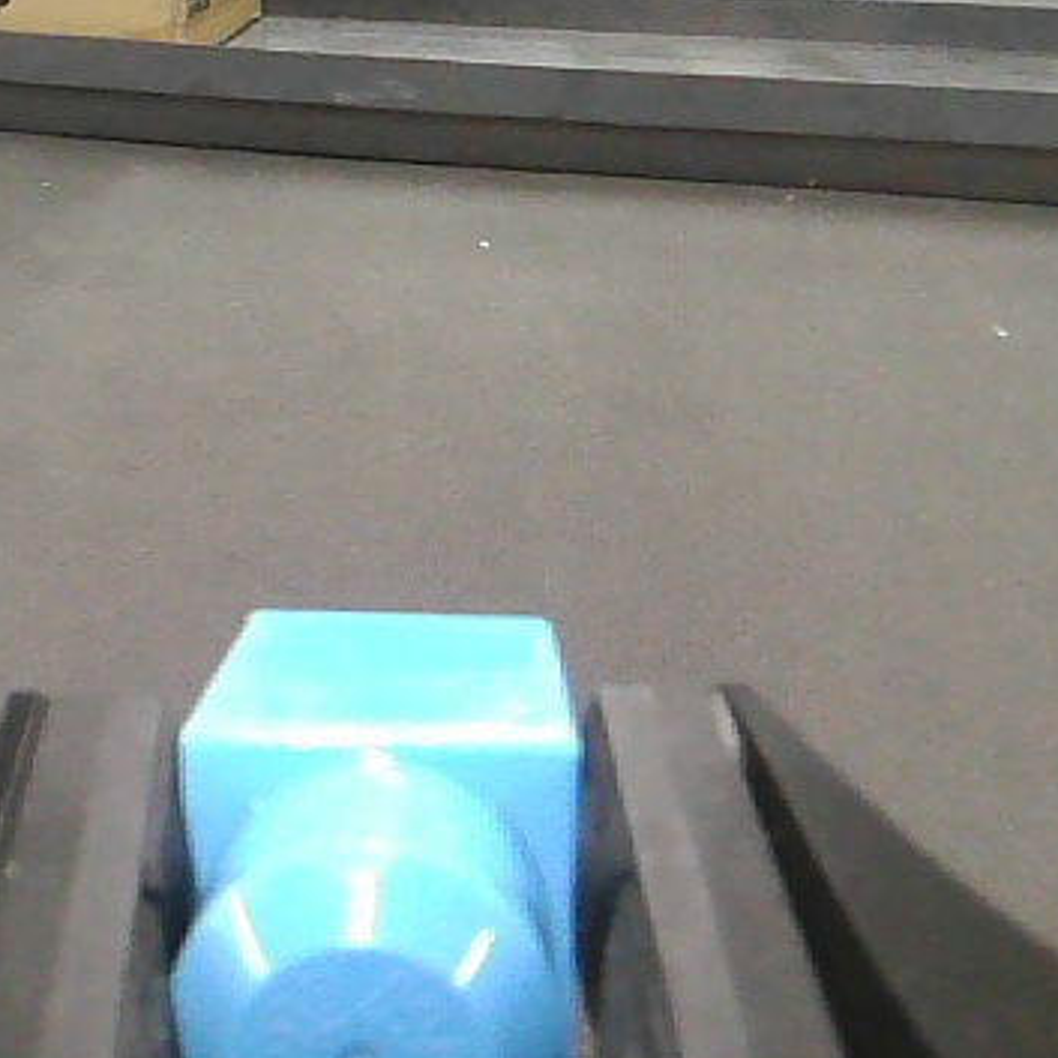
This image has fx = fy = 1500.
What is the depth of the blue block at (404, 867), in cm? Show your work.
Actual size ≈ 2.7 cm
Opposite edges: (193, 862), (573, 872)
Apparent size = sqrt((573 - 193)^2 + (872 - 862)^2) = 380 px
Depth = focal length * actual size / apparent size = 1500 * 2.7 / 380 = 10.7 cm
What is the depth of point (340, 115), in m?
1.031
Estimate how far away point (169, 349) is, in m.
0.846
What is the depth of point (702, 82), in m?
0.972
